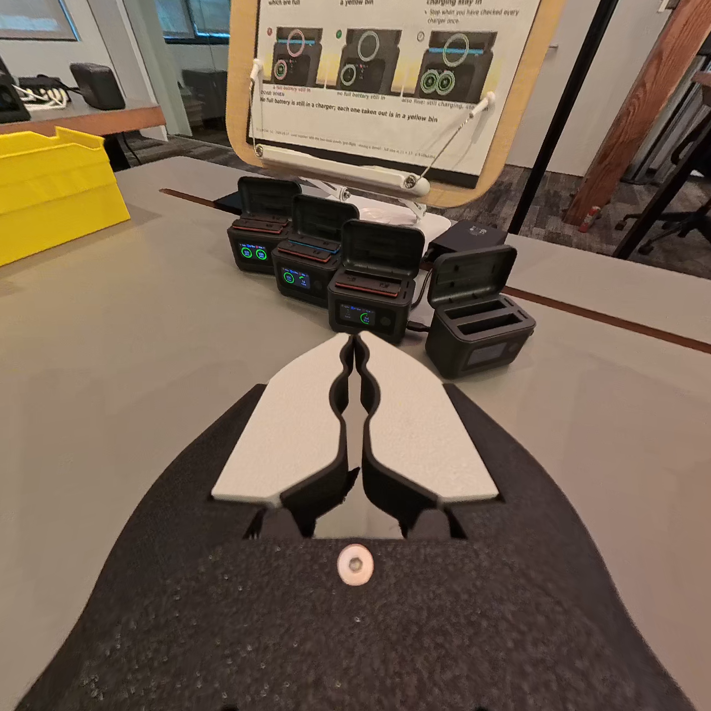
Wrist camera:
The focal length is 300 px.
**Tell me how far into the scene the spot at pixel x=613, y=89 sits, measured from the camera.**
about 2.55 meters

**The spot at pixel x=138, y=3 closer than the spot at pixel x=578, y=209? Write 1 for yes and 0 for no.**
0

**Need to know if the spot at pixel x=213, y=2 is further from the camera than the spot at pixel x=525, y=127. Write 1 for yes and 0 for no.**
1

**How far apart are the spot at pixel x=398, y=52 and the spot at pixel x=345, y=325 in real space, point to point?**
about 0.27 meters

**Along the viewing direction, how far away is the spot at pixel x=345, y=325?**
about 0.29 meters

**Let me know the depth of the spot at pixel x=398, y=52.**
about 0.28 meters

